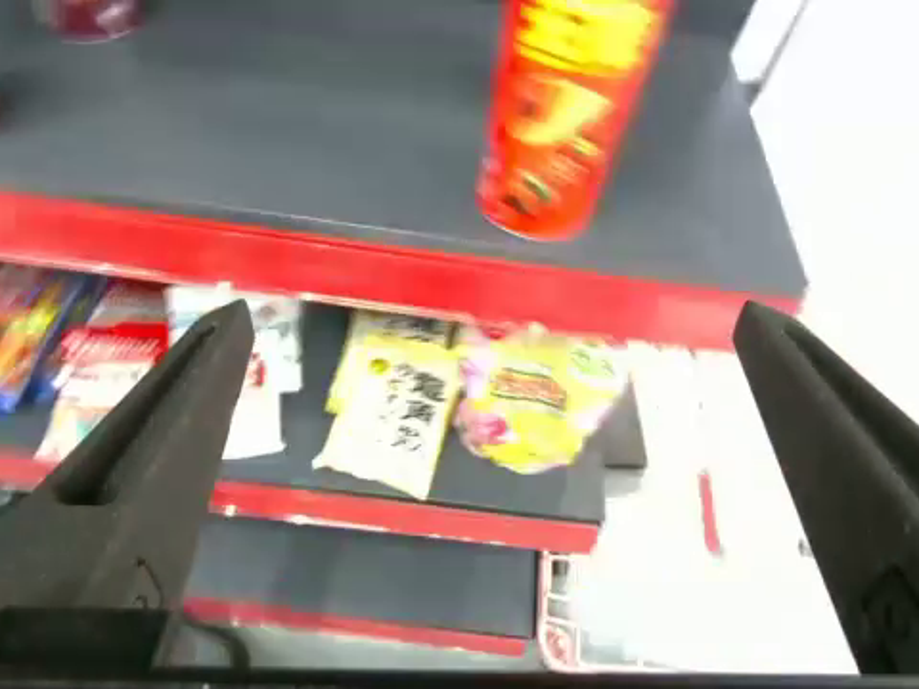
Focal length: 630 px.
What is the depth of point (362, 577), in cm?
103.6
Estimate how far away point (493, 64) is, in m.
0.47
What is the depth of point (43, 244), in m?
0.37
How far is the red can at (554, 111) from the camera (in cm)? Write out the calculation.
Real size ≈ 6.7 cm
Edge pixels: (493, 101), (627, 123)
Size in the image = sqrt((627 - 493)^2 + (123 - 101)^2) = 136 px
Depth = focal length * real size / size in the image = 630 * 6.7 / 136 = 31.0 cm
